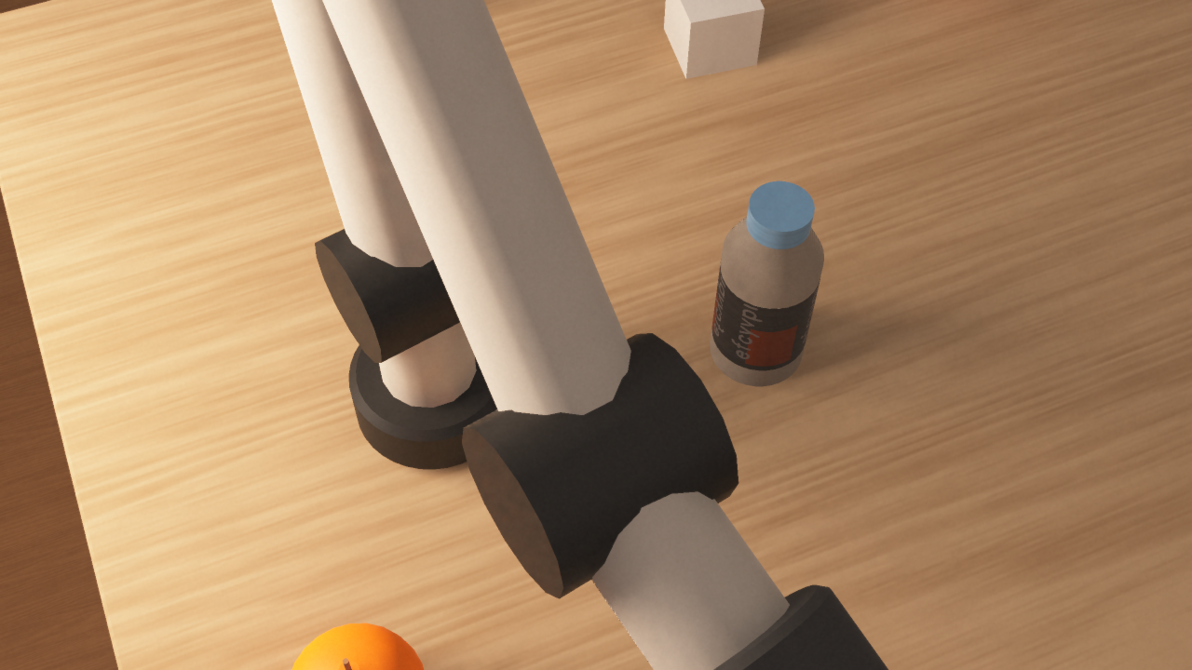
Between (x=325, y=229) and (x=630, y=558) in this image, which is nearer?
(x=630, y=558)

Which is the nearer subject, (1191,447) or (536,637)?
(536,637)

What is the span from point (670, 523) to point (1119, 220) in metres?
0.474

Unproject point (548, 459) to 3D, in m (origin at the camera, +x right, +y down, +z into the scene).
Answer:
(-0.014, 0.036, 0.417)

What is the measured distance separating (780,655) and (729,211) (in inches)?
16.62

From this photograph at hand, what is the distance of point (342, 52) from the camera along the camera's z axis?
1.728 feet

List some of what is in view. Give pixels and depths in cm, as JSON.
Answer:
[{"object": "block", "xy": [713, 33], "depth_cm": 83.1}]

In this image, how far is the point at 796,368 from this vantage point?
0.735 meters

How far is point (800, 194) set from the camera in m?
0.655

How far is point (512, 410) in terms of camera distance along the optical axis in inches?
17.04

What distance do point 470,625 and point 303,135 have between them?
32.3 centimetres

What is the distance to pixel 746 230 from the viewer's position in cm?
66.3

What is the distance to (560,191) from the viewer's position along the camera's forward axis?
0.437 meters

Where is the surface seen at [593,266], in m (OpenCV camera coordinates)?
(-0.001, -0.021, 0.441)

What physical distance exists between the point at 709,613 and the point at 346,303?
0.265 metres

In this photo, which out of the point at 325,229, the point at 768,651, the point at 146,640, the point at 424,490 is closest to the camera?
the point at 768,651

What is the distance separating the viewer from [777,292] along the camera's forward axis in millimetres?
665

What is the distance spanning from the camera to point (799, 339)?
708 millimetres
